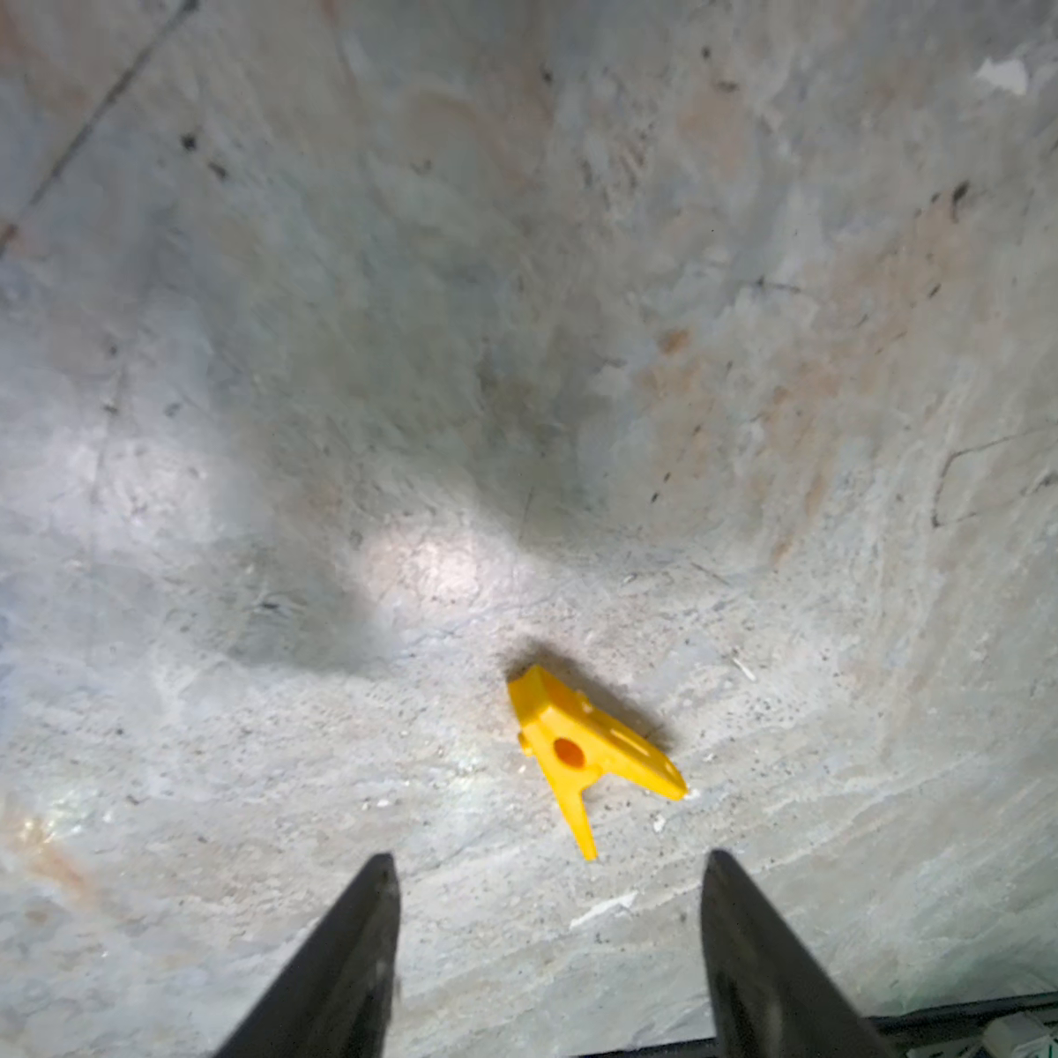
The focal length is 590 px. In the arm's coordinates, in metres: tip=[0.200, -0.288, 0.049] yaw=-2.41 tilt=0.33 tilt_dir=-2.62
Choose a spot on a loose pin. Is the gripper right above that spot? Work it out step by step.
Loose pin: pixel (584, 756)
Going straight down, the gripper lands at: (488, 688)
Error right in the image: about 0.019 m
Error up in the image: about -0.016 m
Image right, in the arm's axes = (cos(yaw), sin(yaw)) = (cos(-2.41), sin(-2.41)) = (-0.744, -0.668)
Image up, in the arm's axes = (-sin(yaw), cos(yaw)) = (0.668, -0.744)
Move = error right * image right + error up * image up = 0.019 * (-0.744, -0.668) + (-0.016) * (0.668, -0.744) = (-0.025, -0.001) m
Target = tip + move = (0.200, -0.288) + (-0.025, -0.001) = (0.175, -0.289) m
Length of the move = sqrt((-0.025)^2 + (-0.001)^2) = 0.025 m
Lined up (within 0.02 m)? 0.025 >= 0.02, so no
